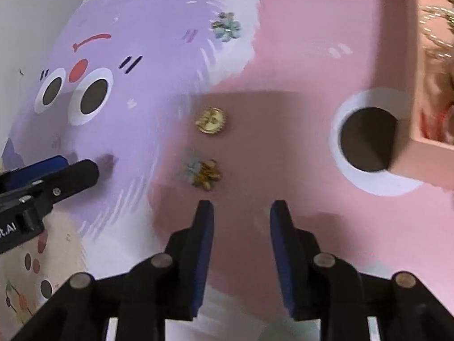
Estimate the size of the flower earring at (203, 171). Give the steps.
Actual span ≈ 2.0 cm
Endpoints: (200, 160), (210, 190)
Span in pixels = √((210 − 200)² + (190 − 160)²) = 32 px
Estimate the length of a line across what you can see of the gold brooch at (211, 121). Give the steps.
Actual span ≈ 2.0 cm
Endpoints: (203, 133), (221, 109)
Span in pixels = √((221 − 203)² + (133 − 109)²) = 30 px
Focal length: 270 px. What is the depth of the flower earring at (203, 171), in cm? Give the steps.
Depth = focal length × actual span / span in pixels = 270 × 2.0 / 32 = 16.9 cm
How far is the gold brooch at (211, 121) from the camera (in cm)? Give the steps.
Depth = focal length × actual span / span in pixels = 270 × 2.0 / 30 = 18.0 cm
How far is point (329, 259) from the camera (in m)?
0.076
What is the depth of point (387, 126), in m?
0.146
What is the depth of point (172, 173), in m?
0.178
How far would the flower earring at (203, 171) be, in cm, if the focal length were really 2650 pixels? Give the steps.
Depth = focal length × actual span / span in pixels = 2650 × 2.0 / 32 = 165.6 cm
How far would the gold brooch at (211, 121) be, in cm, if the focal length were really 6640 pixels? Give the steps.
Depth = focal length × actual span / span in pixels = 6640 × 2.0 / 30 = 442.7 cm
